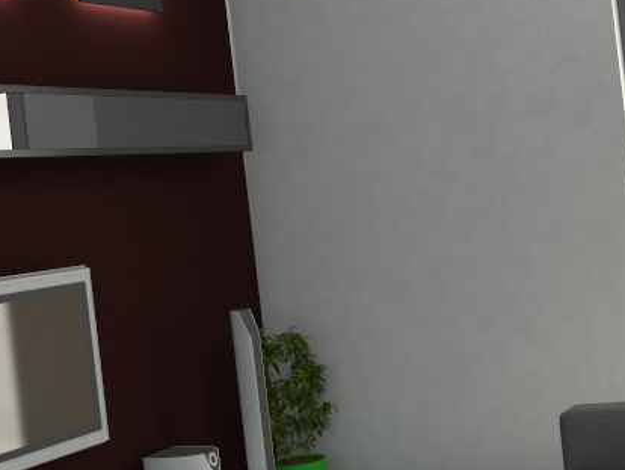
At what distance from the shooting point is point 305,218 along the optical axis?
7.59 meters

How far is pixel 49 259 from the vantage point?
6.17 metres

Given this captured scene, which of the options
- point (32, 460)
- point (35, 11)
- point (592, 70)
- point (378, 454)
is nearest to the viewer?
point (32, 460)

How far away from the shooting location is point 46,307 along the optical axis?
19.1 ft

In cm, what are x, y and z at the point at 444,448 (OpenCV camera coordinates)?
(72, 116, 728)

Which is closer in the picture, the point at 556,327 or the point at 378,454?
the point at 556,327

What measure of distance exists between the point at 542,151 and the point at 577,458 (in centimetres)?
192

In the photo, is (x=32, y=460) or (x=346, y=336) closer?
(x=32, y=460)

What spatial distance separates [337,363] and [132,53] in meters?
2.07

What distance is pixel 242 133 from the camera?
23.5 feet

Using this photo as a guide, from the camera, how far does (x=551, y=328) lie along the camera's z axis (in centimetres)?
695

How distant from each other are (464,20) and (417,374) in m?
1.93

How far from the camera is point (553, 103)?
22.5 feet

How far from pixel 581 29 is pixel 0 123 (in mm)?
2979

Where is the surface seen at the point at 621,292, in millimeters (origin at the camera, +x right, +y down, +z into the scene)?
(1572, 292, 6758)

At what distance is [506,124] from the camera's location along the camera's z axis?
698 cm

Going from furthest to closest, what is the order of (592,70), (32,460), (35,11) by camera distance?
(592,70)
(35,11)
(32,460)

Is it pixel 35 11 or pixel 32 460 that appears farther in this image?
pixel 35 11

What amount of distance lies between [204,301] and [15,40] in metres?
1.85

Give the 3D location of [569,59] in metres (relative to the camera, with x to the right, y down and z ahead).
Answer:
(1.32, -0.90, 6.79)

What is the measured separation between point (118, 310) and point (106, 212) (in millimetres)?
481

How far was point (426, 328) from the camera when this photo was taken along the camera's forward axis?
7284 millimetres

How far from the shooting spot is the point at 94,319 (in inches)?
240
